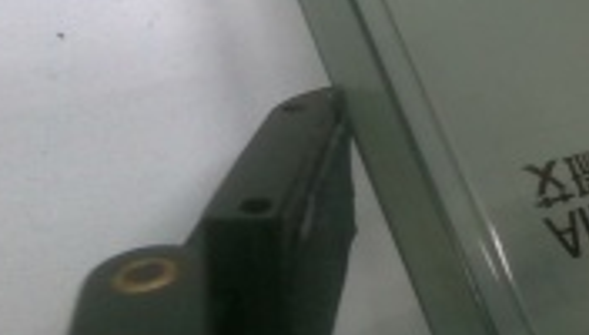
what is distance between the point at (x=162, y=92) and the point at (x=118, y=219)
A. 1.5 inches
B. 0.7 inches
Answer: B. 0.7 inches
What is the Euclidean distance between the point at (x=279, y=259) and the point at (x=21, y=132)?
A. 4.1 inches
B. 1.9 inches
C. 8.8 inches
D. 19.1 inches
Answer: B. 1.9 inches
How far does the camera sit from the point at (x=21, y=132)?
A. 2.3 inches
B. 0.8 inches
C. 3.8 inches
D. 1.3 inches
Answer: C. 3.8 inches
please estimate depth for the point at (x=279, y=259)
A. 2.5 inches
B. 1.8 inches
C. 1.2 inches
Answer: A. 2.5 inches
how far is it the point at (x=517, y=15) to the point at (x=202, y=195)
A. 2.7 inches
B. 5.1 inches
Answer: A. 2.7 inches
